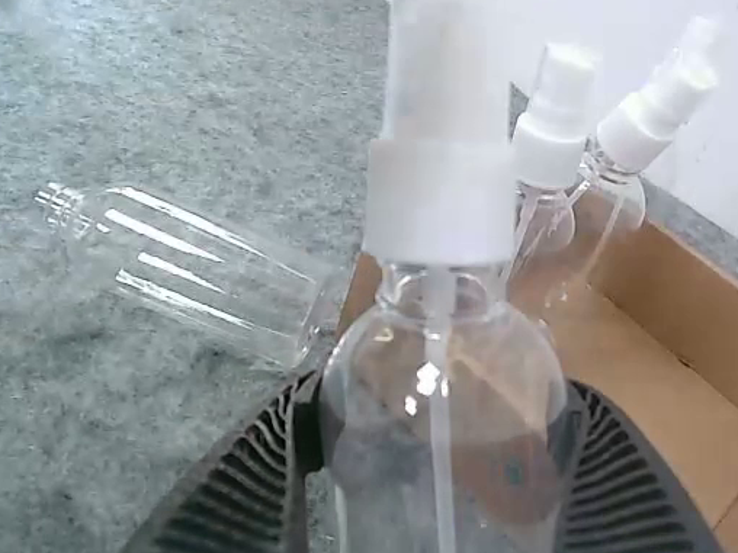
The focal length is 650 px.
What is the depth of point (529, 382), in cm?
10.9
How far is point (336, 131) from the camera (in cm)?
41.6
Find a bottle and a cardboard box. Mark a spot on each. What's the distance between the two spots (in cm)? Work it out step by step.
Bottle: at (215, 277), depth ≈ 29.3 cm
Cardboard box: at (735, 396), depth ≈ 33.7 cm
Difference in the image plane ≈ 25.9 cm
Depth difference = 33.7 − 29.3 = 4.4 cm
Straight-line distance = √(difference in the image plane² + depth difference²) = √(25.9² + 4.4²) = 26.3 cm
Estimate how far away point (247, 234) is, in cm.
31.9
